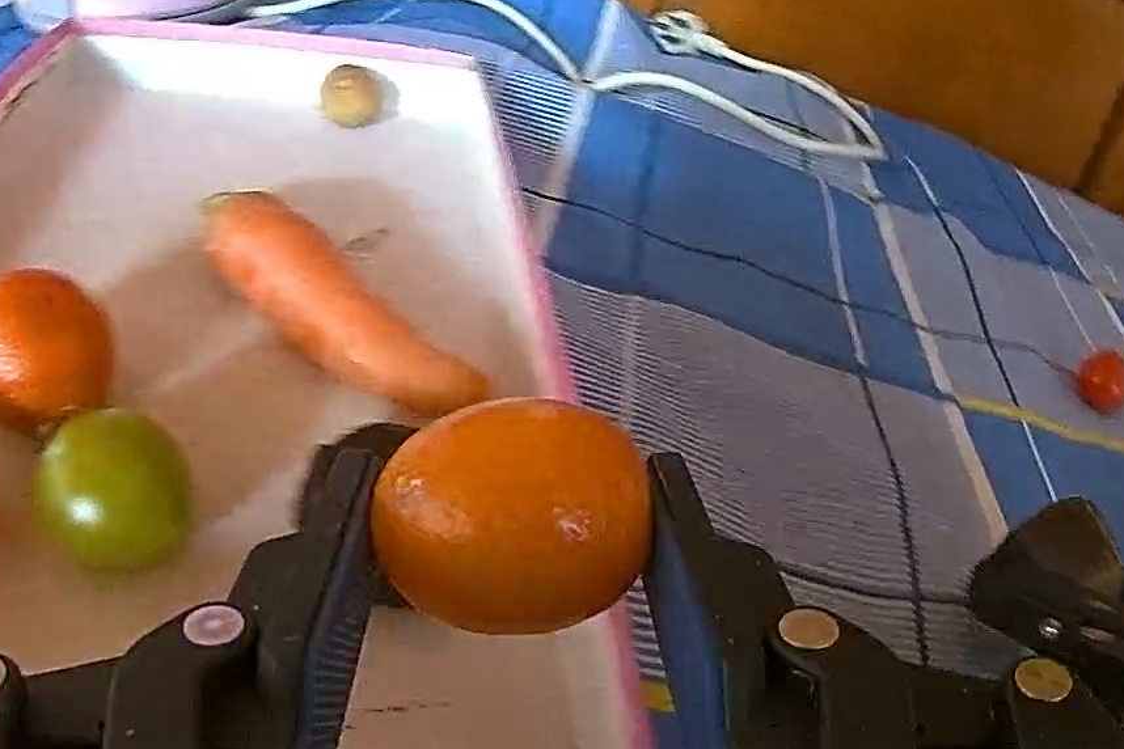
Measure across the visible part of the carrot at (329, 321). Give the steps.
Real span ≈ 2.6 cm
Endpoints: (300, 354), (366, 281)
Apparent span = √((366 − 300)² + (354 − 281)²) = 98 px
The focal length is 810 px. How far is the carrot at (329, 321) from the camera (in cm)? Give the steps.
Distance = focal length × real span / apparent span = 810 × 2.6 / 98 = 21.5 cm
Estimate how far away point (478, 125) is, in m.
0.320
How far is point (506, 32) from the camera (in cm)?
48.2
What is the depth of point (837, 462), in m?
0.235
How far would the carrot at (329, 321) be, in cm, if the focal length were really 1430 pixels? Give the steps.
Distance = focal length × real span / apparent span = 1430 × 2.6 / 98 = 37.9 cm
